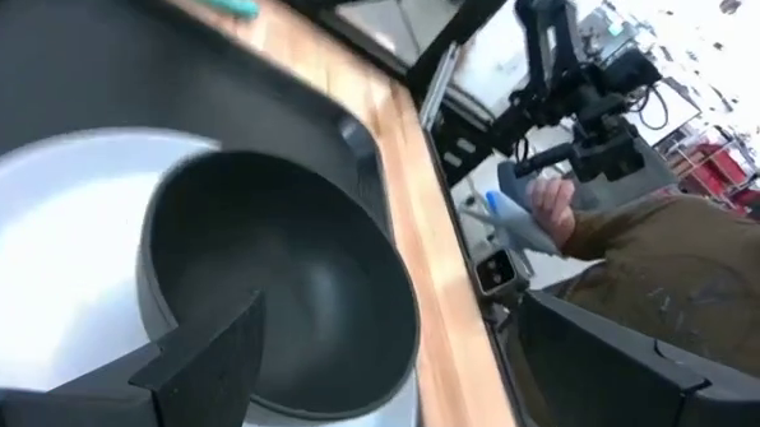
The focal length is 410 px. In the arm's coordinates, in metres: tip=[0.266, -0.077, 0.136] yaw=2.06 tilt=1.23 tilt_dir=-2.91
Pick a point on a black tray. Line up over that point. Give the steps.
Black tray: at (64, 65)
Spot straight below the gripper: (269, 400)
Offset right in the picture ≈ -0.168 m
Offset up in the picture ≈ 0.241 m
Picture right, in the arm's axes = (cos(yaw), sin(yaw)) = (cos(2.06), sin(2.06)) = (-0.470, 0.883)
Picture up, in the arm's axes = (-sin(yaw), cos(yaw)) = (-0.883, -0.470)
Move = offset right · picture right + offset up · picture up = -0.168 · (-0.470, 0.883) + 0.241 · (-0.883, -0.470) = (-0.134, -0.262) m
New position = tip + move = (0.266, -0.077) + (-0.134, -0.262) = (0.132, -0.339) m
Length of the move = √((-0.134)² + (-0.262)²) = 0.294 m
Lined up already (within 0.02 m)? 0.294 ≥ 0.02, so no
